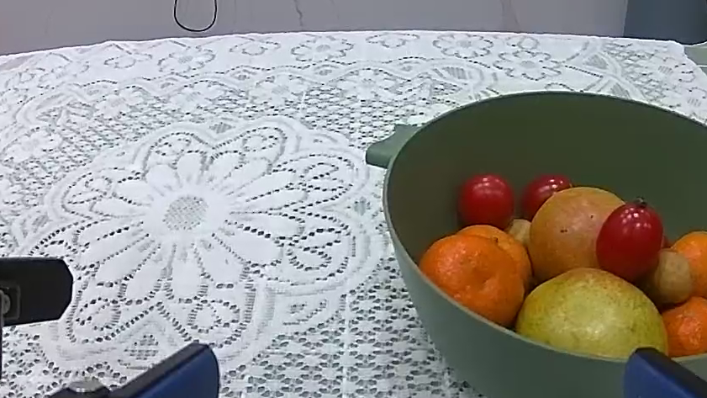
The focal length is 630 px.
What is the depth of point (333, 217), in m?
0.383
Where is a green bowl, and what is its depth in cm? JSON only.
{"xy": [696, 176], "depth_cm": 32.5}
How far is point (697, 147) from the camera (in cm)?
32.3
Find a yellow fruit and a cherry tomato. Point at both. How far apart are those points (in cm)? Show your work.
Yellow fruit: at (593, 312), depth ≈ 23.6 cm
Cherry tomato: at (631, 232), depth ≈ 25.8 cm
Gap in the image plane ≈ 3.7 cm
Depth gap = 25.8 - 23.6 = 2.2 cm
Distance = √(gap in the image plane² + depth gap²) = √(3.7² + 2.2²) = 4.3 cm
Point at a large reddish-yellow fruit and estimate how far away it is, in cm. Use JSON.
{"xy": [566, 229], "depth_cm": 29.2}
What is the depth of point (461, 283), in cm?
25.3
